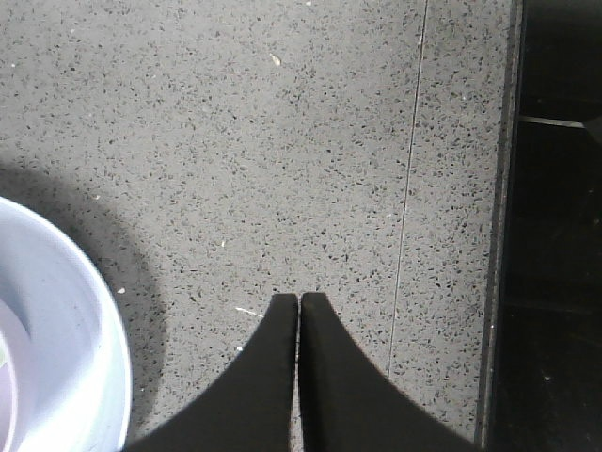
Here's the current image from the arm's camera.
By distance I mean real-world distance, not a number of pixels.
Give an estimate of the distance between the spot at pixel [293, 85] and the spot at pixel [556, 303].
Approx. 208 mm.
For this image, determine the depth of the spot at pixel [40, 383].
Approx. 270 mm.
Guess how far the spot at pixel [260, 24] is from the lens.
Approx. 301 mm.
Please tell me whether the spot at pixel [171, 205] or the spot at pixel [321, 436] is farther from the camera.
The spot at pixel [171, 205].
